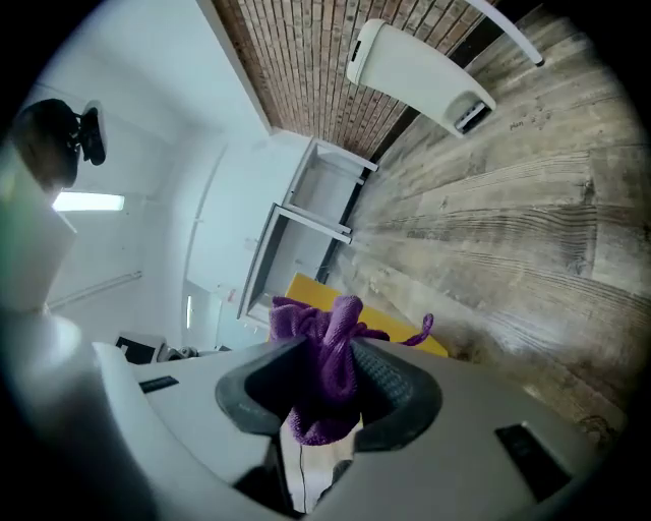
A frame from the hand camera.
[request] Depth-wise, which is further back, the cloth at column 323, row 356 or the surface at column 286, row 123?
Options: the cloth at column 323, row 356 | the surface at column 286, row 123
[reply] the surface at column 286, row 123
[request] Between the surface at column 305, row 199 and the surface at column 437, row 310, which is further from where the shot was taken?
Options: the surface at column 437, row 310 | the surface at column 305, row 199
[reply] the surface at column 305, row 199
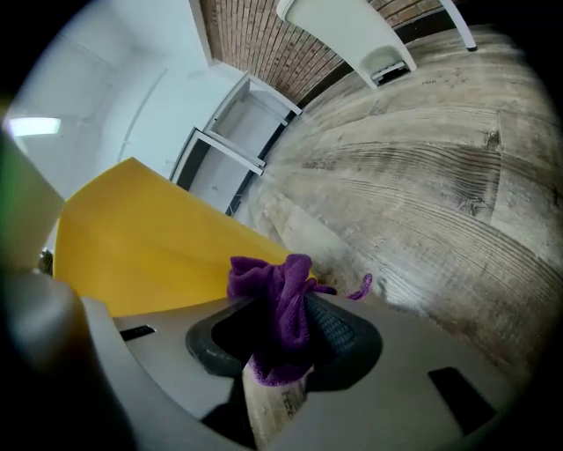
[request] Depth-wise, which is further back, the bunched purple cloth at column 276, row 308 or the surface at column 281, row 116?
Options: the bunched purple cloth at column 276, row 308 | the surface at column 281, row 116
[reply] the surface at column 281, row 116
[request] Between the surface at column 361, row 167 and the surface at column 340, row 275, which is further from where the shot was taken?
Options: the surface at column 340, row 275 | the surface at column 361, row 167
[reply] the surface at column 361, row 167
